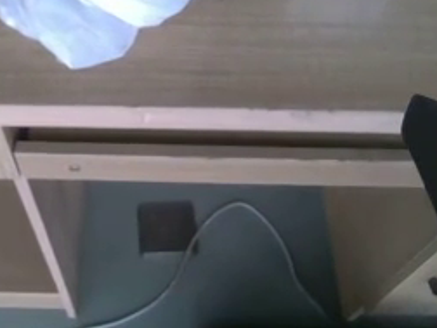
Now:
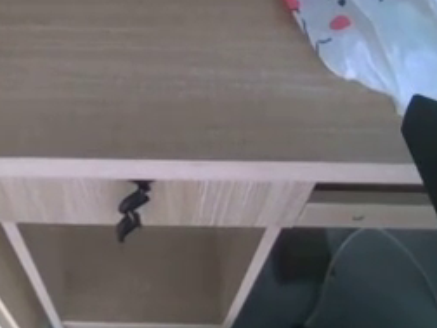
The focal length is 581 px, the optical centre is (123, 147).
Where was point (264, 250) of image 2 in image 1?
[31, 206]
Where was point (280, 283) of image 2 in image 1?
[139, 256]
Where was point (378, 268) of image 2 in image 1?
[240, 242]
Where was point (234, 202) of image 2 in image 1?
out of view
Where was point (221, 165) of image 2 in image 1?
out of view
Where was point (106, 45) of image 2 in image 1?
out of view
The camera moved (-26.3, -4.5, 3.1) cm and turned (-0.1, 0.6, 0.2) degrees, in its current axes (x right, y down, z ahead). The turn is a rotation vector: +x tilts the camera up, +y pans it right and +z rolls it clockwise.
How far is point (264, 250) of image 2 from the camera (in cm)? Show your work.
Match in image 1: (31, 206)
Lens distortion: small
With the camera's turn undone = (31, 206) rotated by (0.1, -0.6, -0.2) degrees = (25, 205)
Shift in x = 25 − 264 = -239 px
Pixels from centre = 25 − 123 = -98 px
Depth = (focal length × move right − pixels from centre × move ahead) ÷ shift = (581 × (-26.3) − (-98) × 3.1) ÷ (-239) = (-15280.3 − (-303.8)) ÷ (-239) = -14976.5 ÷ (-239) = 62.7 cm
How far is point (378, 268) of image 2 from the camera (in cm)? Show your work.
Match in image 1: (240, 242)
Lens distortion: small
With the camera's turn undone = (240, 242) rotated by (0.1, -0.6, -0.2) degrees = (234, 240)
Shift in x = 234 − 378 = -144 px
Pixels from centre = 234 − 123 = 111 px
Depth = (focal length × move right − pixels from centre × move ahead) ÷ shift = (581 × (-26.3) − 111 × 3.1) ÷ (-144) = (-15280.3 − 344.1) ÷ (-144) = -15624.4 ÷ (-144) = 108.5 cm
